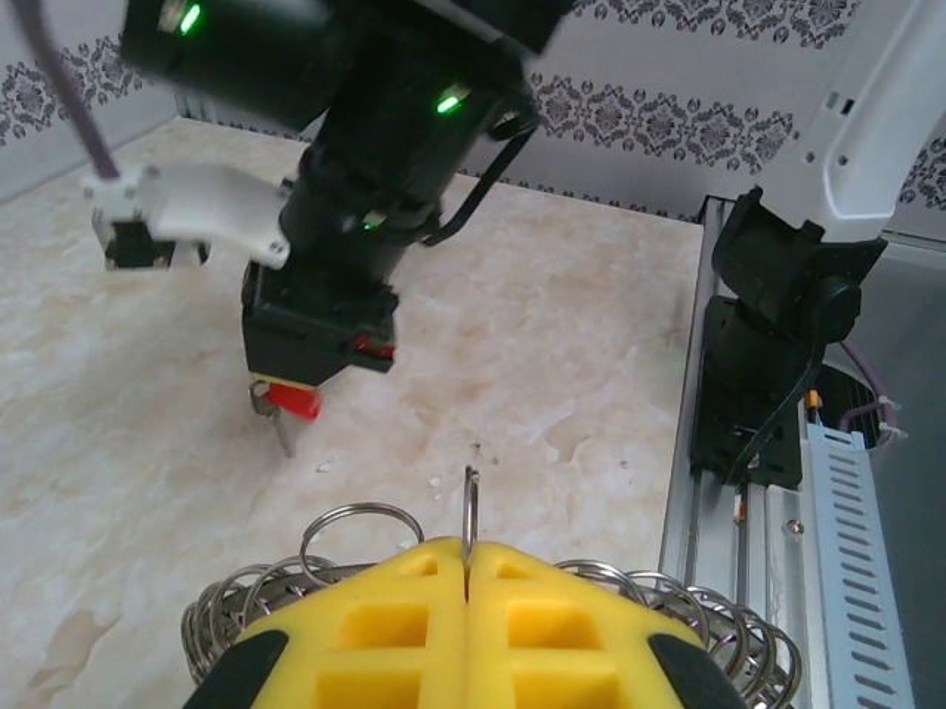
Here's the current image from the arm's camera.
How much more forward travel do the fingers need to be level with the red key at pixel (286, 399)? Report lengths in centimeters. Roughly is fine.
22 centimetres

Does the red key at pixel (286, 399) sit on the left-hand side of the gripper in this picture?
yes

